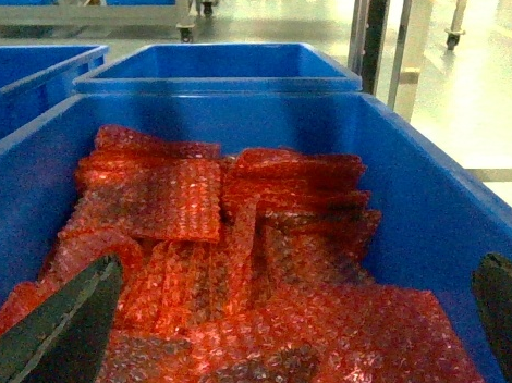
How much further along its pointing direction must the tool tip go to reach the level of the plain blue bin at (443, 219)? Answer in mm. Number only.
161
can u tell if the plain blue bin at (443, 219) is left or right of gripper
right
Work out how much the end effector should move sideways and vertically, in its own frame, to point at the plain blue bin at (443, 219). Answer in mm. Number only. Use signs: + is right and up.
[116, -106]
